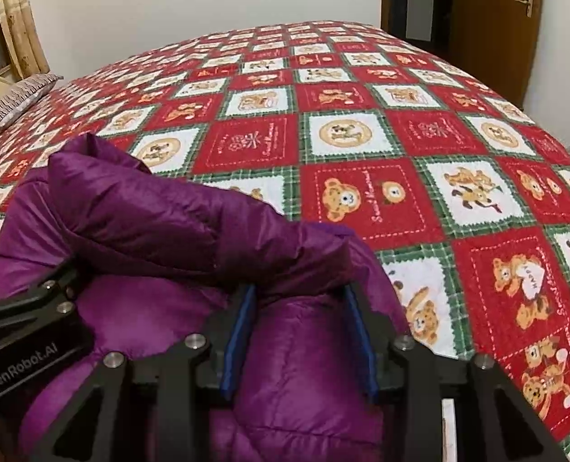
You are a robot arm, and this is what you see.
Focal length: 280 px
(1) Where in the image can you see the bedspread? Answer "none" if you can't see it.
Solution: (395, 114)
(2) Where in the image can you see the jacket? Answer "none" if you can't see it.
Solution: (159, 228)
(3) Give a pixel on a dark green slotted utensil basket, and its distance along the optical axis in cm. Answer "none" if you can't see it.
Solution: none
